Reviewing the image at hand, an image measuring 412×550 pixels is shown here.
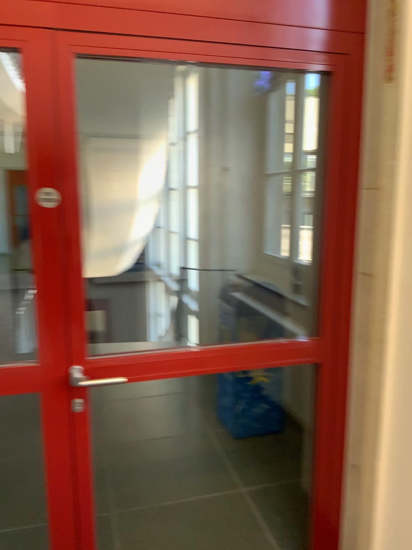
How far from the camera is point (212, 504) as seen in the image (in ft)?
8.03

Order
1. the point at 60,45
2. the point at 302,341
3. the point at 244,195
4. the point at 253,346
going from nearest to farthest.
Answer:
1. the point at 60,45
2. the point at 253,346
3. the point at 302,341
4. the point at 244,195

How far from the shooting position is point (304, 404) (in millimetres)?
3186

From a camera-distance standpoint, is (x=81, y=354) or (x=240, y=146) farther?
(x=240, y=146)

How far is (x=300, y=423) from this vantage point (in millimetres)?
3273

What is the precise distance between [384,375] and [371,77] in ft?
3.50

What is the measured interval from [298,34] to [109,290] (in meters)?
3.32

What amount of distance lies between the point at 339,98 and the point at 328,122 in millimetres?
88

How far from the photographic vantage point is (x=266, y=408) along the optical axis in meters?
3.20

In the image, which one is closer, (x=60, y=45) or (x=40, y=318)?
(x=60, y=45)

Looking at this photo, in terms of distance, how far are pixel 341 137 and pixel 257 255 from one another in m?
2.24

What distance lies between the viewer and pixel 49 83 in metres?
1.35

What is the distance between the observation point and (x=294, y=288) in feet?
10.5

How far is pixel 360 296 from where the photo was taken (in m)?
1.70

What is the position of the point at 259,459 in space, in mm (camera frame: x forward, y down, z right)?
(2863, 1193, 341)

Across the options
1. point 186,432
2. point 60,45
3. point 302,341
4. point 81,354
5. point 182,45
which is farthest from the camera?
point 186,432

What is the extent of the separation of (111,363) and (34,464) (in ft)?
5.39

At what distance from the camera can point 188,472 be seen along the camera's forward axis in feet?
8.94

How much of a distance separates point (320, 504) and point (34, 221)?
155 cm

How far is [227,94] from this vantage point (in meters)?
4.14

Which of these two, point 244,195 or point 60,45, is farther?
point 244,195

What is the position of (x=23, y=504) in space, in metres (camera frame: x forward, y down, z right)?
(2.45, 1.26, -0.97)

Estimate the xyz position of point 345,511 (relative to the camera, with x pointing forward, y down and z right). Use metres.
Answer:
(1.86, 0.98, 0.57)
